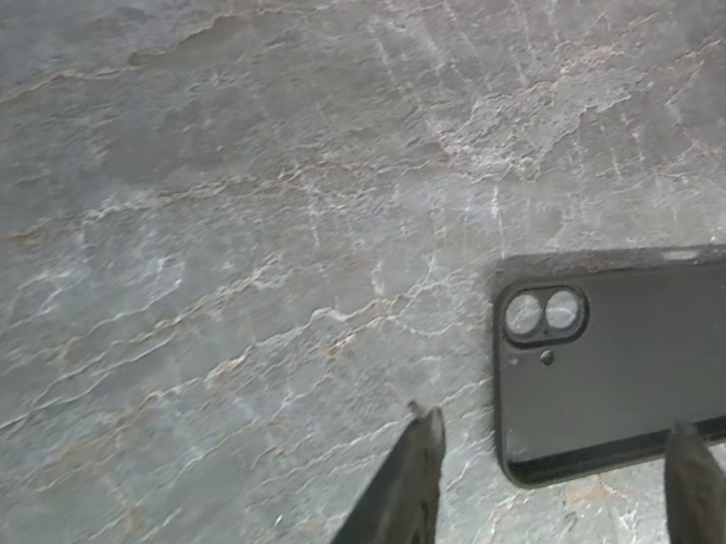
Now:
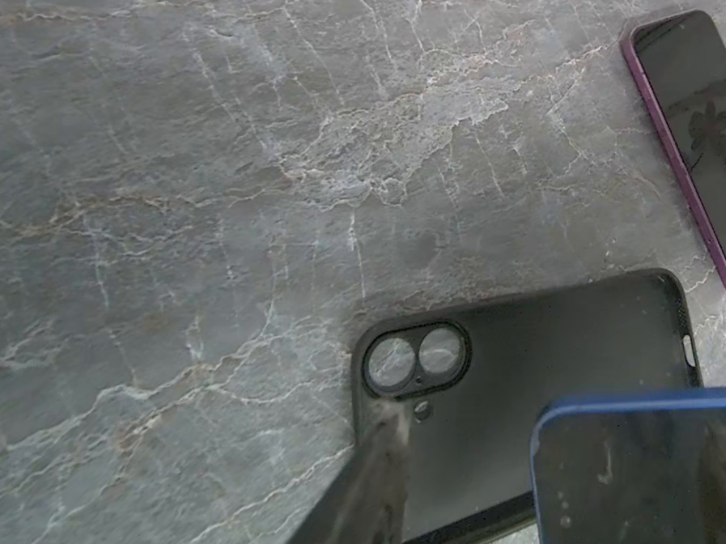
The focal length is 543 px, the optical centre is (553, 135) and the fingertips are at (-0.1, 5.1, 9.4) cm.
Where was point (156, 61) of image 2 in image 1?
[349, 50]
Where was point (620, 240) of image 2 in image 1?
[725, 227]
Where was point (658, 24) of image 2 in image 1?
out of view
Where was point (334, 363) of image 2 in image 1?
[479, 309]
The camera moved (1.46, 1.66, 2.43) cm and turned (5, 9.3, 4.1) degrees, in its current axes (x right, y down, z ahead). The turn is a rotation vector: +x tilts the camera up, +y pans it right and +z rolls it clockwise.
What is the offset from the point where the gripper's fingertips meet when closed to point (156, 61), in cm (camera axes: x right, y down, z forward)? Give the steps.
In image 1: (349, 50)
Lens distortion: small
Without the rotation = (349, 50) rotated by (-5, -9.3, -4.1) degrees = (239, 112)
Parallax in x = 239 - 156 = 83 px
Pixels from centre = 239 - 553 = -314 px
Depth = (focal length * move right - pixels from centre * move ahead) / parallax = (543 * 1.46 - (-314) * 2.43) / 83 = (792.78 - (-763.02)) / 83 = 1555.8 / 83 = 18.7 cm
Right of the camera ≈ -13.7 cm
Down from the camera ≈ -2.4 cm
From the fingertips = (right, down, depth) - fingertips = (-13.7, -2.4, 18.7) - (-0.1, 5.1, 9.4) = (-13.6, -7.5, 9.3) cm
Between the fingers? no
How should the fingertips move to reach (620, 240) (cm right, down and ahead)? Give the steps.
In image 1: (725, 227)
Lens distortion: small
Without the rotation = (725, 227) rotated by (-5, -9.3, -4.1) degrees = (642, 263)
Parallax in y = 263 - 240 = 23 px
Pixels from centre = 263 - 135 = 128 px
Depth = (focal length * move down - pixels from centre * move ahead) / parallax = (543 * 1.66 - 128 * 2.43) / 23 = (901.38 - 311.04) / 23 = 590.34 / 23 = 25.7 cm
Right of the camera ≈ 3.2 cm
Down from the camera ≈ 4.6 cm
From the fingertips = (right, down, depth) - fingertips = (3.2, 4.6, 25.7) - (-0.1, 5.1, 9.4) = (3.3, -0.5, 16.3) cm
Between the fingers? no
